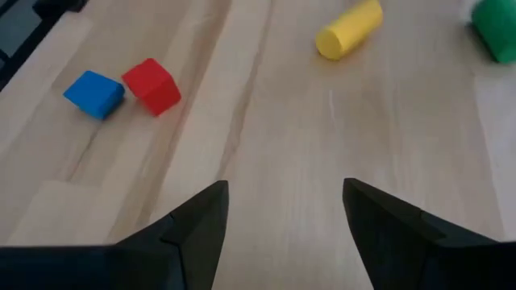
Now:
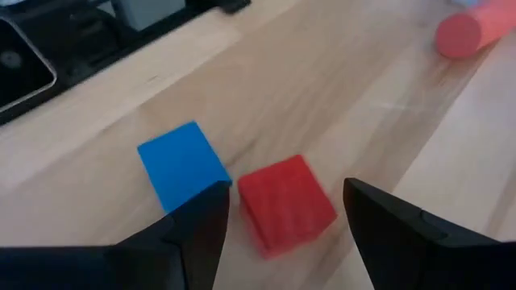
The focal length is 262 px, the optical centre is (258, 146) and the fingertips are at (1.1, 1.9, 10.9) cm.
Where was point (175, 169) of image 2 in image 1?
[89, 92]
